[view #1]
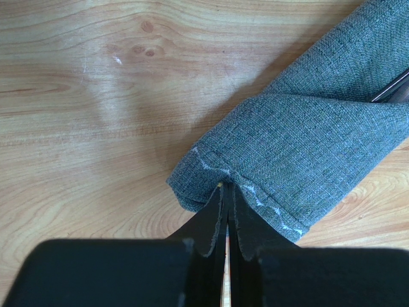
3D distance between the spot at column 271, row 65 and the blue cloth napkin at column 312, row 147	49mm.
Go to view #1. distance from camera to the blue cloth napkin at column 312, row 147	141mm.
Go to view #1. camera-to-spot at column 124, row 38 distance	130mm.
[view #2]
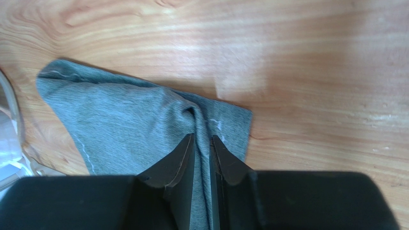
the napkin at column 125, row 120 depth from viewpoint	220mm.
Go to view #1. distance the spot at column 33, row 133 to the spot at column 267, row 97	114mm.
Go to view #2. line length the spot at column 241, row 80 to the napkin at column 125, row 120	135mm.
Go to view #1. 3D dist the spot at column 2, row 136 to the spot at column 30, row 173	21mm.
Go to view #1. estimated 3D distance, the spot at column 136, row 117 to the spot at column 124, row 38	37mm.
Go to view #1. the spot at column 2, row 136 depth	137mm.
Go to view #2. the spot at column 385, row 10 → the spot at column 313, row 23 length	30mm.
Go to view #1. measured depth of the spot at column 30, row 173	146mm.
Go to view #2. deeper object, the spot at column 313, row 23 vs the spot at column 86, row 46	The spot at column 86, row 46.
